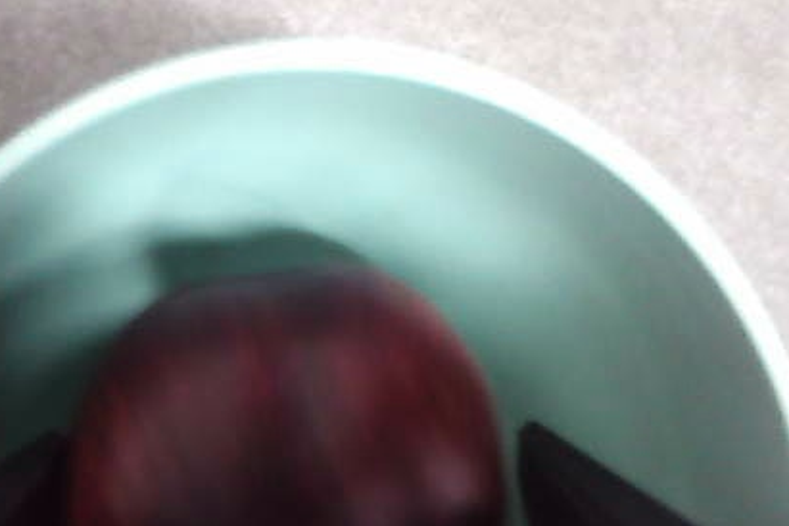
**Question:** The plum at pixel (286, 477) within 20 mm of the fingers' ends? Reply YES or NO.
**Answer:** NO

